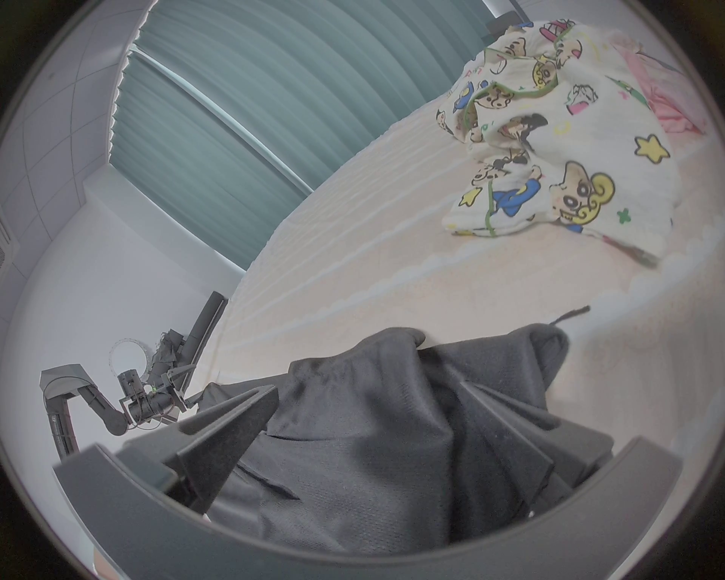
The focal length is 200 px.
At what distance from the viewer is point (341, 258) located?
26.9cm

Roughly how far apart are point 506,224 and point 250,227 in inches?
86.66

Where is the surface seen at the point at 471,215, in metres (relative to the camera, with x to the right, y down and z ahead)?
(0.079, -0.055, 0.126)

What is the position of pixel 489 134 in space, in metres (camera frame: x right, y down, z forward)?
(0.120, -0.147, 0.132)

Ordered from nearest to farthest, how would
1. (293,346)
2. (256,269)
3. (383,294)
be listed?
(383,294) < (293,346) < (256,269)

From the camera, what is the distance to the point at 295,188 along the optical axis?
145.4 centimetres

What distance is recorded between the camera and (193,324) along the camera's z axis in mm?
1835

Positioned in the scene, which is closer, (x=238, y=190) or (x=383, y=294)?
(x=383, y=294)

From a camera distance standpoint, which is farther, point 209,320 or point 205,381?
point 209,320

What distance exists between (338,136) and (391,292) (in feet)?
4.723

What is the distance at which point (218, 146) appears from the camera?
113.8 cm

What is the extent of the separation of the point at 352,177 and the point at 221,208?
178.5 centimetres

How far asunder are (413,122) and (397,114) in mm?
645

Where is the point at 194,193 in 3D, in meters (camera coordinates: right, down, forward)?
(-1.679, -0.972, 1.459)

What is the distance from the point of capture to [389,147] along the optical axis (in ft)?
1.704

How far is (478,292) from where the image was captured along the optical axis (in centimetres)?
11.0

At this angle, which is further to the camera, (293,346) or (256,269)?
(256,269)

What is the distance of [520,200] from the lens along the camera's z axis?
96 mm

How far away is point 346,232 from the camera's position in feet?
1.036

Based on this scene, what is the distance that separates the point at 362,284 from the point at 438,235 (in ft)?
0.284

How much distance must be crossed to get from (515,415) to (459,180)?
0.218m

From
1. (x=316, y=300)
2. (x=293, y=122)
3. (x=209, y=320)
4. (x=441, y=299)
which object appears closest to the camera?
(x=441, y=299)

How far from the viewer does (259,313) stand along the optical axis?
1.362 ft
